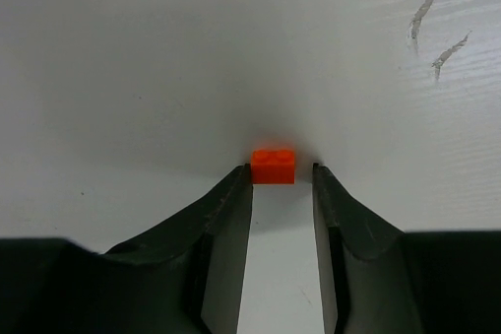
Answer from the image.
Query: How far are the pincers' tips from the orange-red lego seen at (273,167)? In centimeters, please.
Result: 1.0 centimeters
